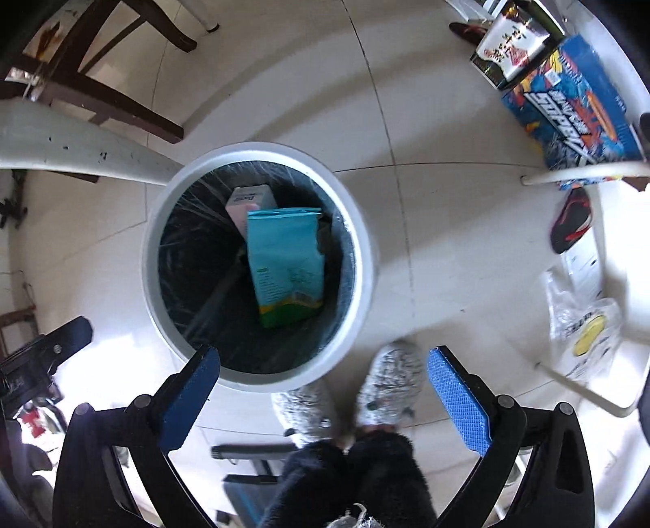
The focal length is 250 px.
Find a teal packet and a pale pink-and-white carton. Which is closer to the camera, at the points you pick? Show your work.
Teal packet: at (286, 260), depth ≈ 28.6 cm
Pale pink-and-white carton: at (252, 203), depth ≈ 25.4 cm
Depths: 25.4 < 28.6
Closer to the camera: pale pink-and-white carton
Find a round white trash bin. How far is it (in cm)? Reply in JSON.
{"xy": [365, 252], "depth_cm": 19.3}
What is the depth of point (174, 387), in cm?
7.2
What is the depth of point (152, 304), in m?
0.23
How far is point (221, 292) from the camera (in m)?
0.34
